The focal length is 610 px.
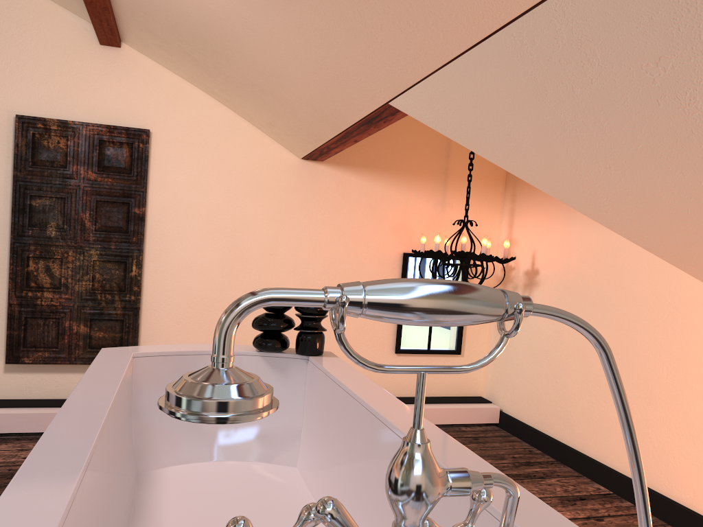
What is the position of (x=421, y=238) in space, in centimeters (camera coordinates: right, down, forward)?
(41, -29, 359)

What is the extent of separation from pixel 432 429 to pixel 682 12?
909 mm

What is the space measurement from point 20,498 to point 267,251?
272 centimetres

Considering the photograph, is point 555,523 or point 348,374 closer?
point 555,523

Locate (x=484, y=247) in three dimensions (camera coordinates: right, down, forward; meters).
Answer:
(0.71, -0.22, 3.25)

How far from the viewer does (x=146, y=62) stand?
10.9ft

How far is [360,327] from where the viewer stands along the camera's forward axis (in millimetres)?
3740

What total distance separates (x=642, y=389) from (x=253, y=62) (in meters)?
2.20

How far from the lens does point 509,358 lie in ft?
12.4

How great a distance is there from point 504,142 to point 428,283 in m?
1.36

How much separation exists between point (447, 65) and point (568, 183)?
47cm

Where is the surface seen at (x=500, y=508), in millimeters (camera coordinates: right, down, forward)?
(230, 340, 936)

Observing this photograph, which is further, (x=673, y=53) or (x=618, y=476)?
(x=618, y=476)

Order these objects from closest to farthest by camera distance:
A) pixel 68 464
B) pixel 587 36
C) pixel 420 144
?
1. pixel 68 464
2. pixel 587 36
3. pixel 420 144

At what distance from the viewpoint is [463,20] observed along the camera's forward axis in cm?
145

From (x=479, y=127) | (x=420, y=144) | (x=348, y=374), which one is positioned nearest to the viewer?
(x=479, y=127)

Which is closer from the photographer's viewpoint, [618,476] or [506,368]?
[618,476]

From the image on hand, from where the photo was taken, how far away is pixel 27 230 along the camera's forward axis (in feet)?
10.3

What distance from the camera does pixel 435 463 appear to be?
1.34ft

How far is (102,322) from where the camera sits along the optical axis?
327 cm

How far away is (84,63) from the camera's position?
10.6 ft

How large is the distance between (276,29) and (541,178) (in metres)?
1.09

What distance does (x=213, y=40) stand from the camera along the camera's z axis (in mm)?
2549
